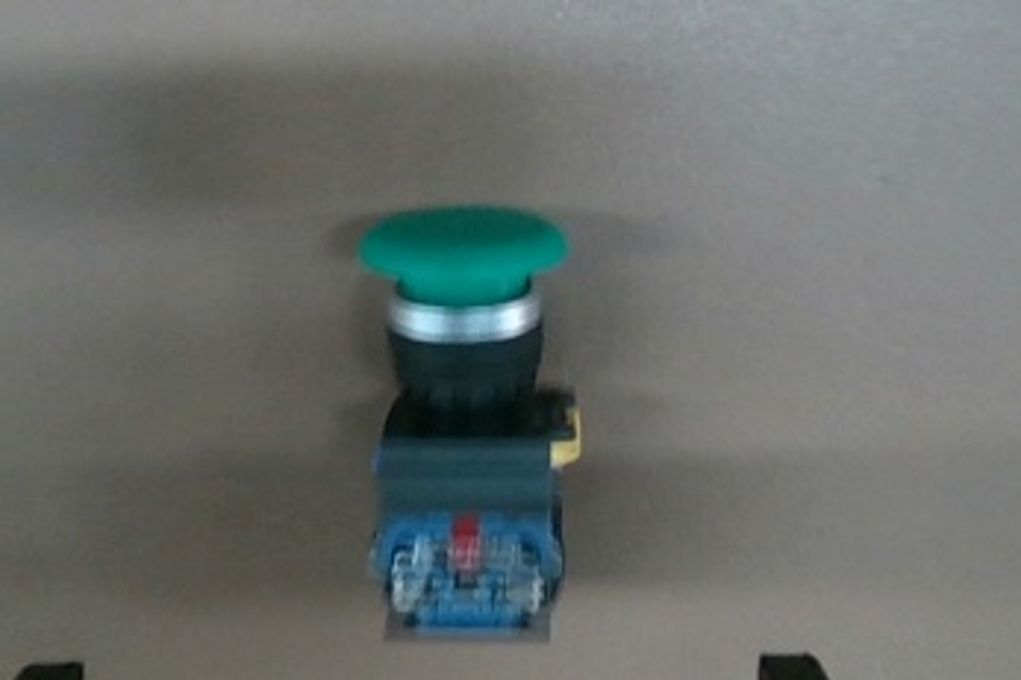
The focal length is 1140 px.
<question>What's the real length of the green cap, longest dimension? Measure in centimeters.</question>
<answer>3.7</answer>
<question>What depth would a depth sensor at the camera report for the green cap? Measure in centimeters.</question>
<answer>20.1</answer>
